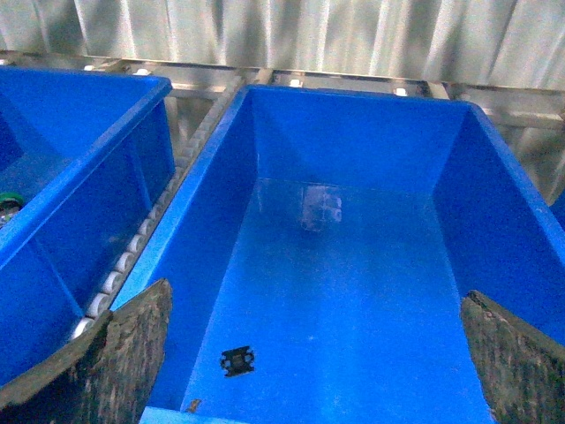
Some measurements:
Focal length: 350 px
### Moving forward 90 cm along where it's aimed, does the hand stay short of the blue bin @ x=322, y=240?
no

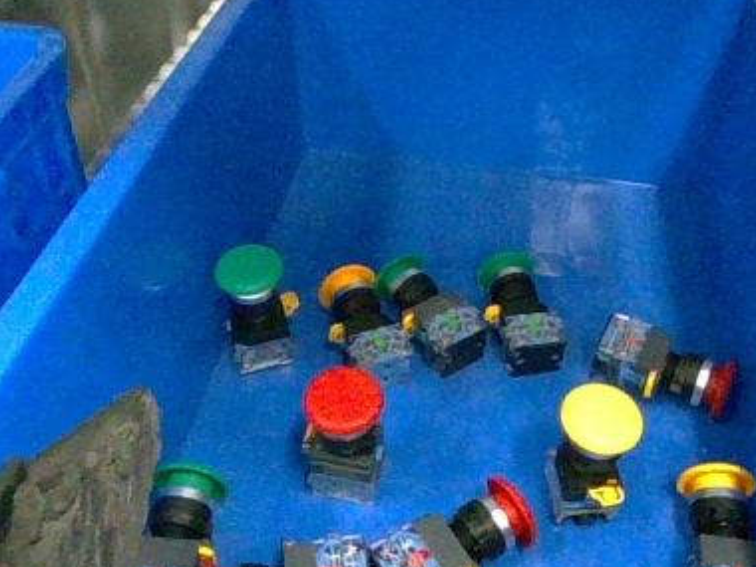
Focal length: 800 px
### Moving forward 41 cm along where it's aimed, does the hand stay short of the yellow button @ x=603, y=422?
no

